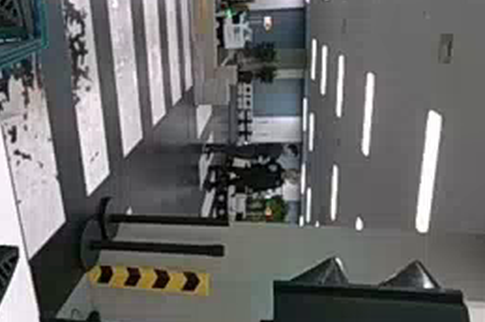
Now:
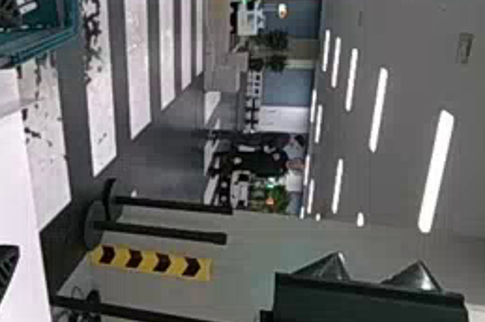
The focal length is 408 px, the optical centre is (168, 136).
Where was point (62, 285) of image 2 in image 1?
[61, 307]
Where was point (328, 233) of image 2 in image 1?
[326, 238]
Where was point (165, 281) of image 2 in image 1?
[165, 297]
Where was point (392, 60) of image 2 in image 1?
[379, 65]
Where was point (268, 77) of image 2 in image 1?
[259, 89]
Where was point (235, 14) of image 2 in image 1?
[221, 28]
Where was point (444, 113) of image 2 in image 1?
[432, 113]
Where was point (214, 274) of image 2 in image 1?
[213, 287]
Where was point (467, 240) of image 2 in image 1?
[464, 237]
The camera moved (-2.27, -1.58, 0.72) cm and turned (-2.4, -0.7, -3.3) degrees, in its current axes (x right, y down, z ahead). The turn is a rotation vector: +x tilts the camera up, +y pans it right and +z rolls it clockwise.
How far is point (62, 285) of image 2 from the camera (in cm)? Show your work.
Match in image 1: (61, 307)
Lens distortion: small
Corrected for the turn = (61, 307) rotated by (2.4, 0.7, 3.3) degrees = (59, 281)
Shift in y = 281 − 285 = -4 px, too small to triangulate
Depth ≈ 233.6 cm
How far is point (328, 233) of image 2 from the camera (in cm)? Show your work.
Match in image 1: (326, 238)
Lens distortion: small
Corrected for the turn = (326, 238) rotated by (2.4, 0.7, 3.3) degrees = (325, 229)
Shift in y = 229 − 233 = -4 px, too small to triangulate
Depth ≈ 290.3 cm
